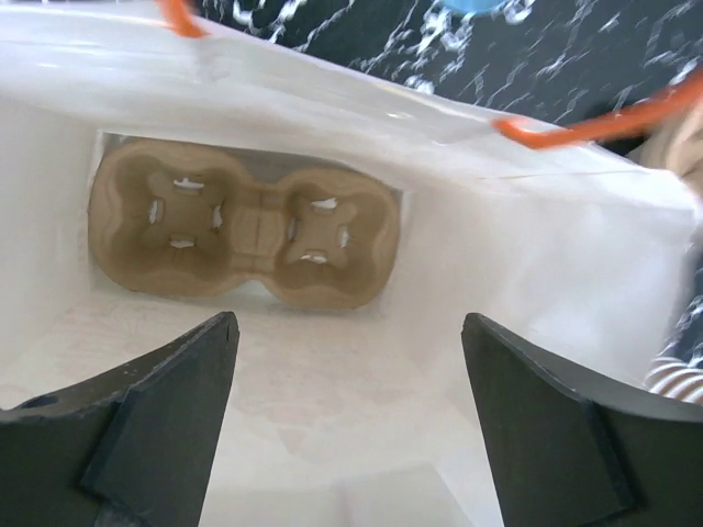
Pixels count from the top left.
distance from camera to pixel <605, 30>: 39.2 cm
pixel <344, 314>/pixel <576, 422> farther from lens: pixel <344, 314>
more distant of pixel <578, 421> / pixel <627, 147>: pixel <627, 147>
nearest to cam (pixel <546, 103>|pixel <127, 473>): pixel <127, 473>
